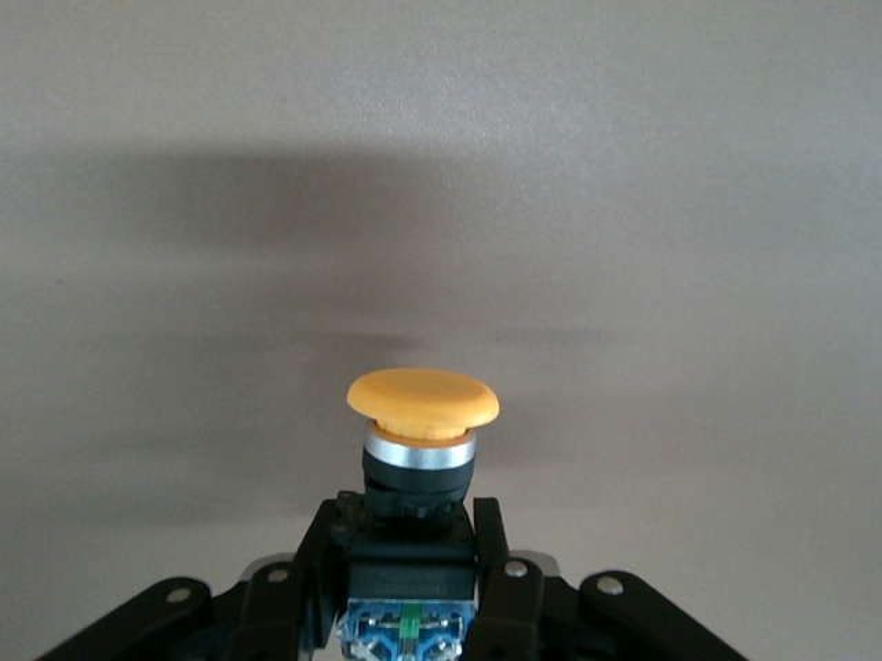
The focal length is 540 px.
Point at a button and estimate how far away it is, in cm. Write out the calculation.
Position in the image: (415, 402)
Endpoints: (347, 396), (498, 413)
Apparent span = √((498 − 347)² + (413 − 396)²) = 152 px
Actual span ≈ 3.9 cm
Distance from the camera = focal length × actual span ÷ apparent span = 540 × 3.9 ÷ 152 = 13.9 cm
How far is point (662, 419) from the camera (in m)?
0.22
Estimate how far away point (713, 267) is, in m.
0.20
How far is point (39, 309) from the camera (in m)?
0.18
